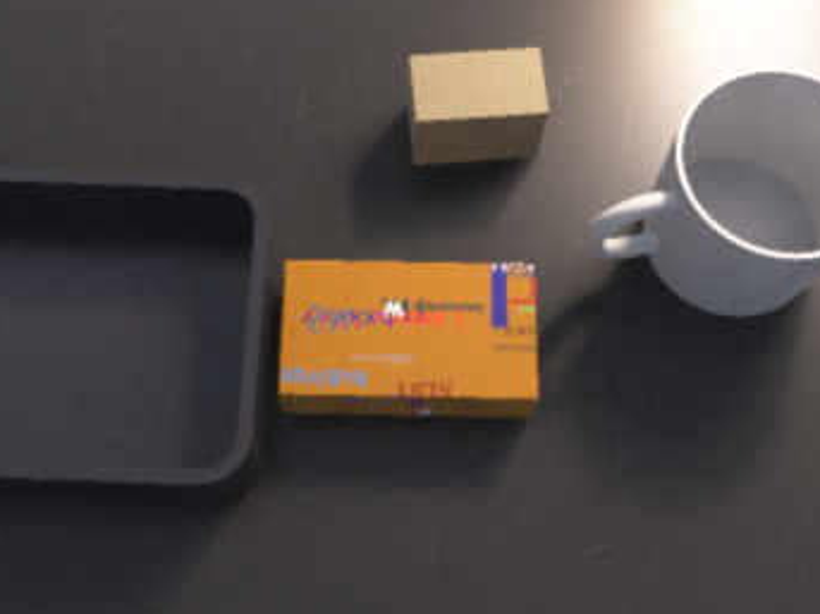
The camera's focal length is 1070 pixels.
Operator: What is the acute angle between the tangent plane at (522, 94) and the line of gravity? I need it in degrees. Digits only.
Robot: 90
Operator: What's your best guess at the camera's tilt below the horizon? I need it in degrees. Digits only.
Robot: 68
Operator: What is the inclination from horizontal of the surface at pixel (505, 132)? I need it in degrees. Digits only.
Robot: 90
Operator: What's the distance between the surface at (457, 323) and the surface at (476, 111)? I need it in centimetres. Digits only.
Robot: 10.5
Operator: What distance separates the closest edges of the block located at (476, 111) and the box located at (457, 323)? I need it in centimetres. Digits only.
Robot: 6.7
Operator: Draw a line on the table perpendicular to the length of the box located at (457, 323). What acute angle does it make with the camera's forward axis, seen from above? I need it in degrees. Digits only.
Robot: 1
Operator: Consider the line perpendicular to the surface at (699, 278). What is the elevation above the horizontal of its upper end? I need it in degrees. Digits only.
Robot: 3
